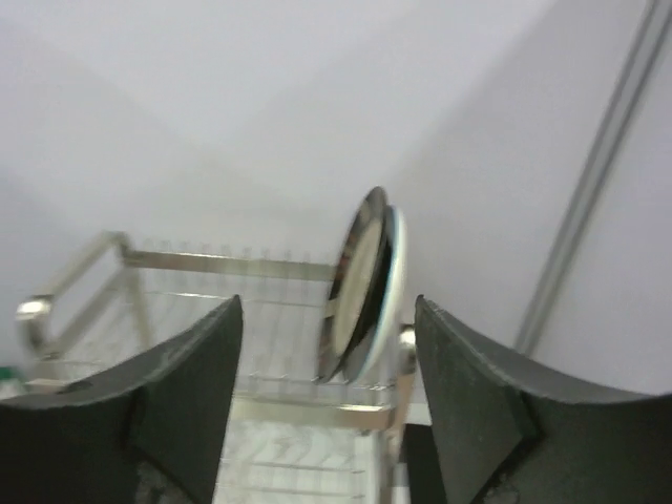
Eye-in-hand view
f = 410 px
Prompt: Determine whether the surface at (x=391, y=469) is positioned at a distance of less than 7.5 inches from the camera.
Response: nope

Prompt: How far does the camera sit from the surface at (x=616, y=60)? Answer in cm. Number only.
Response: 50.0

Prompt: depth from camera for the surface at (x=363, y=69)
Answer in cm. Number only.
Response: 51.3

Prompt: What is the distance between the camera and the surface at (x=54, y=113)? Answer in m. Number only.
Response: 0.554

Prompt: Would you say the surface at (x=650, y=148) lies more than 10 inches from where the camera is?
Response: yep

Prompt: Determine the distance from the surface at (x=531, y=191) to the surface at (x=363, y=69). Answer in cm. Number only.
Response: 29.8

